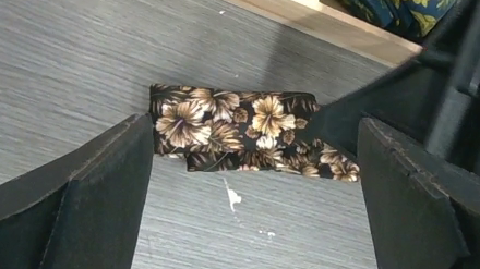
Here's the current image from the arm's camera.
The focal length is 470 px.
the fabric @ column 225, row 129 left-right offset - 2 cm left
